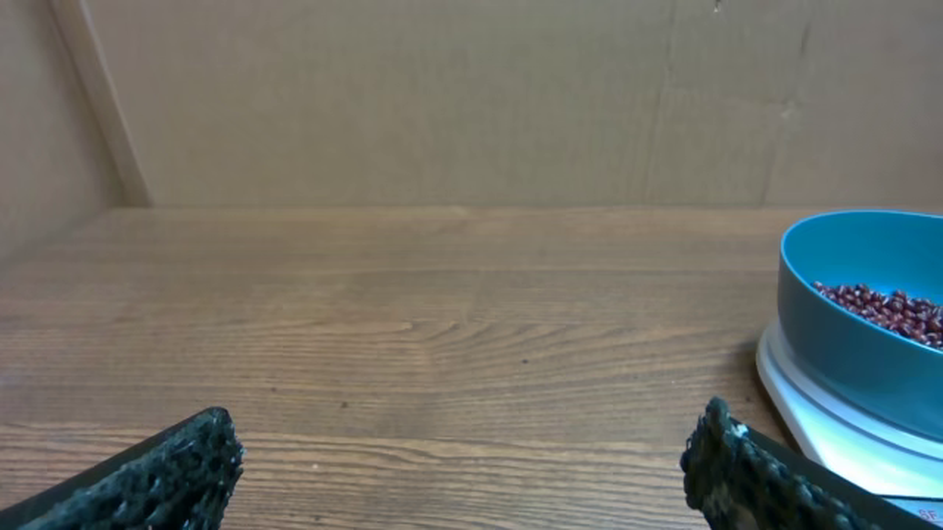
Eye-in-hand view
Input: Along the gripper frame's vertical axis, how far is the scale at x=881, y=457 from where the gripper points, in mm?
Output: down by 129 mm
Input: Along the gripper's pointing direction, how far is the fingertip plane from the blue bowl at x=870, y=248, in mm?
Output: 234 mm
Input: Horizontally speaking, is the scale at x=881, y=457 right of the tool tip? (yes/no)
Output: yes
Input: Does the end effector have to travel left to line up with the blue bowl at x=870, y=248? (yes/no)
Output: no
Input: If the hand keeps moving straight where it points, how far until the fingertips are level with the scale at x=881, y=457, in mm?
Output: 110 mm
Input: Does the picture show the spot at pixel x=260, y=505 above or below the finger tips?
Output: below
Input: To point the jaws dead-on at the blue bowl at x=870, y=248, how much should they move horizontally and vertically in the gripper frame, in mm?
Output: right by 279 mm, then down by 63 mm
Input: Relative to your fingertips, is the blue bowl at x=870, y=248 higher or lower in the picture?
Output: higher
